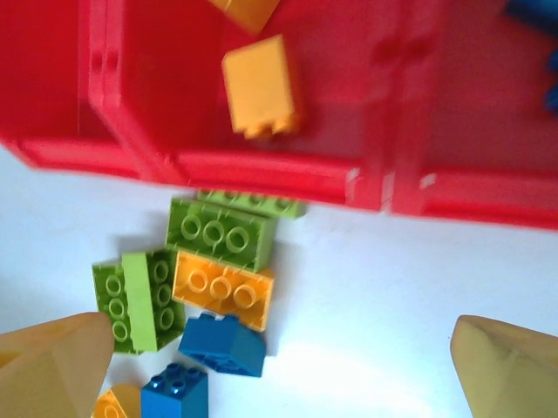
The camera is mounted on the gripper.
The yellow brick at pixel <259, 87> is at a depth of 17 centimetres.
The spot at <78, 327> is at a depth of 8 centimetres.
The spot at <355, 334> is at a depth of 20 centimetres.
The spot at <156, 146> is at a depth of 17 centimetres.
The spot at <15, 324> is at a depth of 31 centimetres.
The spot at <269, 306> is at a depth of 22 centimetres.
